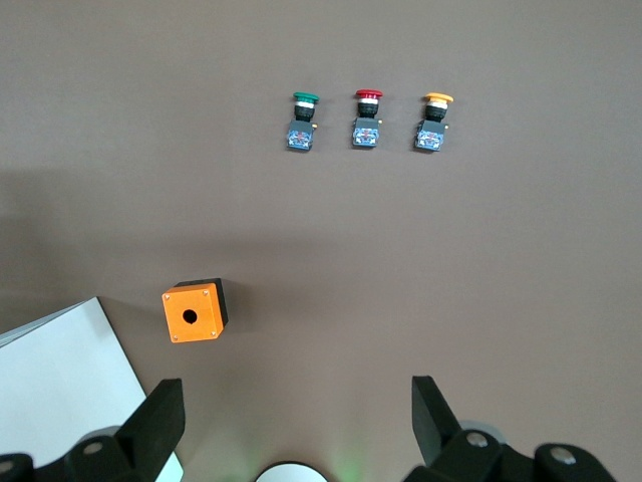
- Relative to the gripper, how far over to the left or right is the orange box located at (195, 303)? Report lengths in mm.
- Left by 174 mm.
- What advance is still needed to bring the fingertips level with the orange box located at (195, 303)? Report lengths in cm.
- 40.3 cm.
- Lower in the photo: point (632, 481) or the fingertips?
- Point (632, 481).
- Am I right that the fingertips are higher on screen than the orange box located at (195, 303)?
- No.
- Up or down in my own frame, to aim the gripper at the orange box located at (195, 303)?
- Down.
